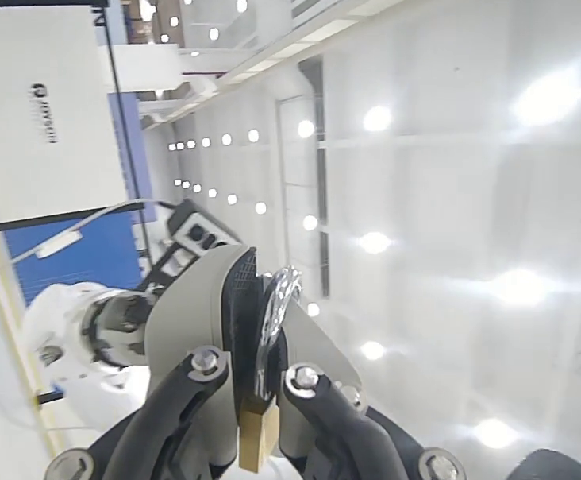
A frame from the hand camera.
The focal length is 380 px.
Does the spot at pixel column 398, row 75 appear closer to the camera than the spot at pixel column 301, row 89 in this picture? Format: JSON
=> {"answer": true}
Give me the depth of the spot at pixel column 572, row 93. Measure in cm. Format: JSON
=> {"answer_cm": 441}
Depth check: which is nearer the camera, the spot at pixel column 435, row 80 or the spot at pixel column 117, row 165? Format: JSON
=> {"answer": "spot at pixel column 117, row 165"}
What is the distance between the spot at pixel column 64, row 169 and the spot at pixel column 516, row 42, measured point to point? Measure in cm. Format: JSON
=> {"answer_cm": 504}
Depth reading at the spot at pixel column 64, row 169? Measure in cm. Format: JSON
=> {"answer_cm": 283}
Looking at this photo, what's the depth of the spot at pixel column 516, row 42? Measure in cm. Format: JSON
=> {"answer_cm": 469}
